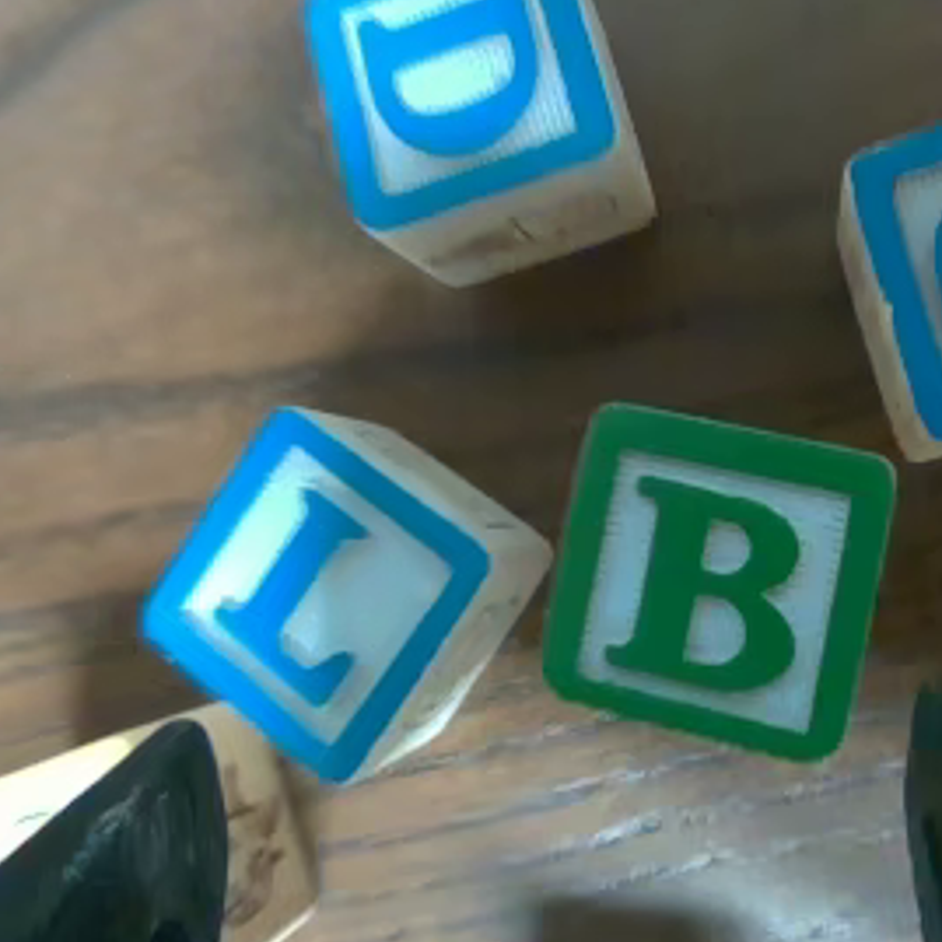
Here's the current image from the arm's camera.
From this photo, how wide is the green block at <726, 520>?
3.0 cm
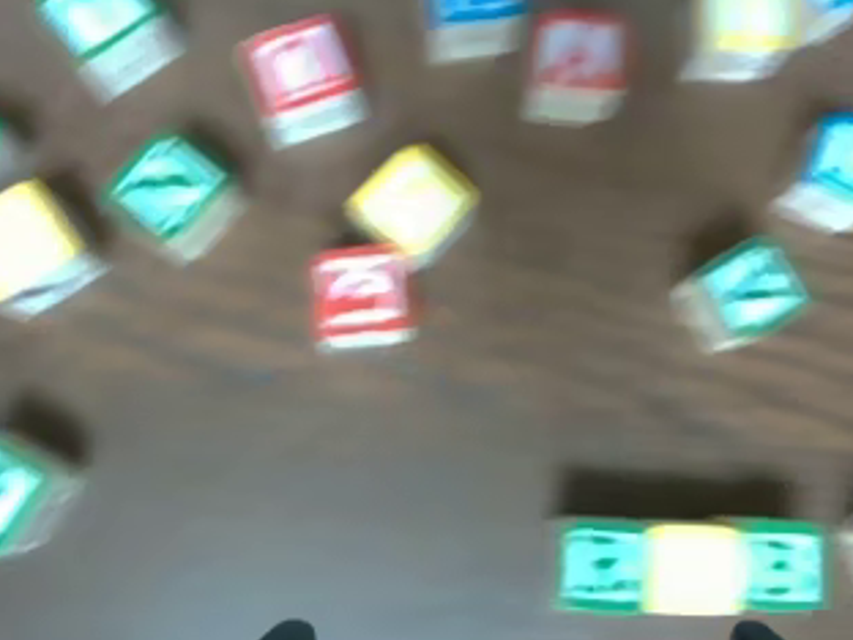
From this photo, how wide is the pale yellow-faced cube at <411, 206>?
3.5 cm
